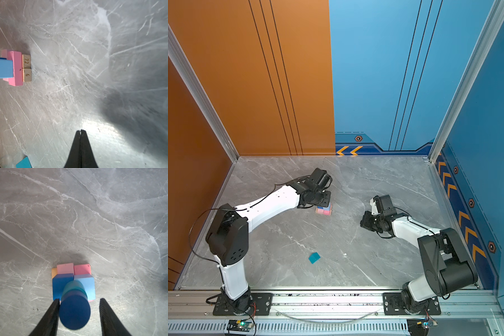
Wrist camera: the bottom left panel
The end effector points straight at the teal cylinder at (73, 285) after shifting 0.6 centimeters to the left and 0.4 centimeters up.
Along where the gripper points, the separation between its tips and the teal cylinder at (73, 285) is 1.9 centimeters.
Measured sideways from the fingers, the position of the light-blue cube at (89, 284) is 1.5 centimeters to the right.
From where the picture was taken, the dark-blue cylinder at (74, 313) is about 8.7 centimeters away.
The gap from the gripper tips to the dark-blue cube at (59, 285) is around 4.7 centimeters.
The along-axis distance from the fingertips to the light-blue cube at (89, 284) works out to 3.9 centimeters.
